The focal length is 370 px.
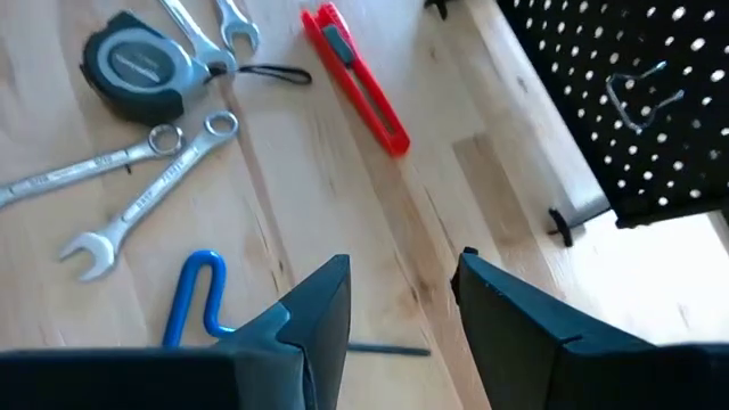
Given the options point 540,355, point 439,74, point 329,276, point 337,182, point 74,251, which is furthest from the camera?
point 439,74

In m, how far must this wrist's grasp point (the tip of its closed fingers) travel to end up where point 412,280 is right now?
0.18

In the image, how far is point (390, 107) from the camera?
312mm

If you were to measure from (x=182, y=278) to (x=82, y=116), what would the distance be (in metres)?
0.13

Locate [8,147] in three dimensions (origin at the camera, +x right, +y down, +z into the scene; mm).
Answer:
(-225, -37, 226)

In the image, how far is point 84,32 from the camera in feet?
0.84

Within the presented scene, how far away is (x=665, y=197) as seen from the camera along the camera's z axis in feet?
1.01

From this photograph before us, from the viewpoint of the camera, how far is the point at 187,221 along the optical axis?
24.8 cm

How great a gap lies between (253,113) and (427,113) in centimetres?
15.2

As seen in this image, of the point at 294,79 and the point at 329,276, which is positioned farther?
the point at 294,79

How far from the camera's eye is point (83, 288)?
22.0cm

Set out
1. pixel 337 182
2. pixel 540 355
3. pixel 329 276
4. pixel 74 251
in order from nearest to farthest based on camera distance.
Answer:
pixel 540 355, pixel 329 276, pixel 74 251, pixel 337 182

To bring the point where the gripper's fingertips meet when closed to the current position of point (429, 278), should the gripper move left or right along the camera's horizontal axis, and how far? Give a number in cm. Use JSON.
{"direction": "right", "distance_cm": 3.6}

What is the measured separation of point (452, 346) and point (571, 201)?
193mm

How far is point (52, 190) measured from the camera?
0.23 m

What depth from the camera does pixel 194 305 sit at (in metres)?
0.24

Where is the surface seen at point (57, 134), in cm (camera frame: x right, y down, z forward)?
(-20.4, -4.7, 23.6)

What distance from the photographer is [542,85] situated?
15.41 inches

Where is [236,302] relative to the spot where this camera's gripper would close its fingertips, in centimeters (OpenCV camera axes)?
(-10.1, 4.5, 13.6)

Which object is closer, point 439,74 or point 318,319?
point 318,319

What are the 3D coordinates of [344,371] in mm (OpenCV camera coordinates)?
(-19, 115, 256)

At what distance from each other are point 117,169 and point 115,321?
3.86 inches

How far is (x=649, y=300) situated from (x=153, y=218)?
446mm

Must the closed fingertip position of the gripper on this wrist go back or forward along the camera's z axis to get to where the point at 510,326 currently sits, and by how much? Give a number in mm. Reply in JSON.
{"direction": "back", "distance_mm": 37}

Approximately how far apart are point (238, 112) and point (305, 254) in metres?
0.12

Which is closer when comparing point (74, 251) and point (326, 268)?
point (326, 268)

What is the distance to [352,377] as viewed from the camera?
256 mm
